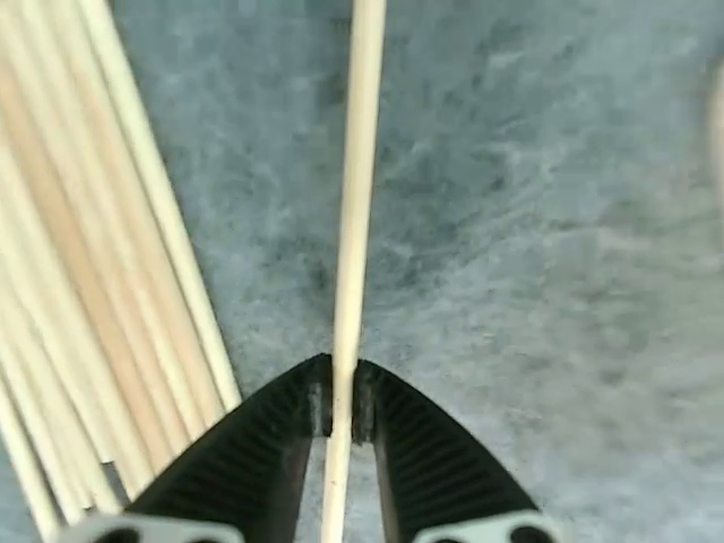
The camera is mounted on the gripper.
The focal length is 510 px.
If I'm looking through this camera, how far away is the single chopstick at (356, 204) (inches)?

4.5 in

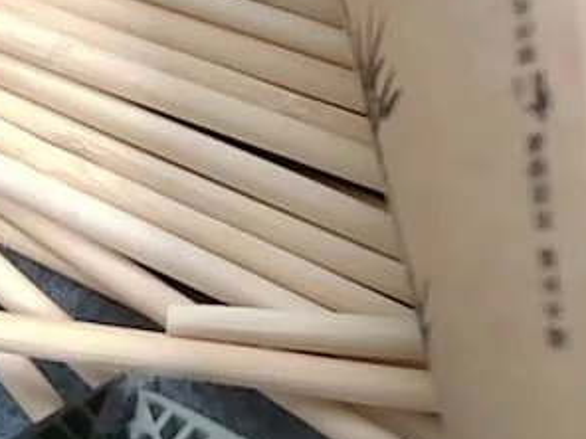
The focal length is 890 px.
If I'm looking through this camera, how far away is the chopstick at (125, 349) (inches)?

4.7 in

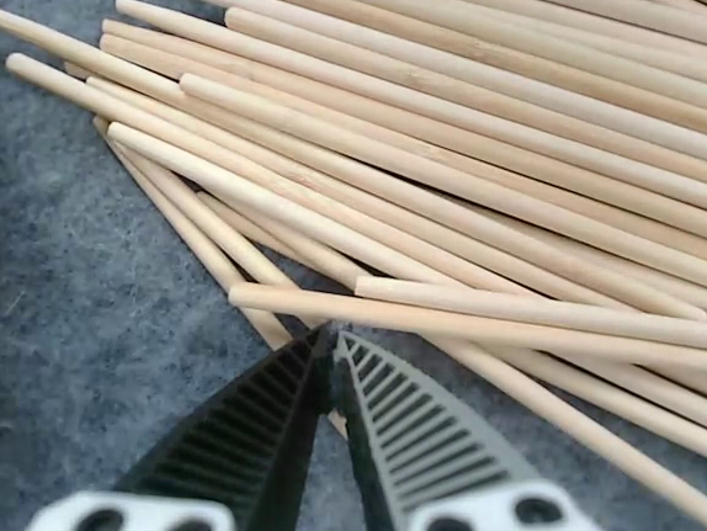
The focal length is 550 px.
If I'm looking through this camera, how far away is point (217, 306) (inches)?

5.4 in

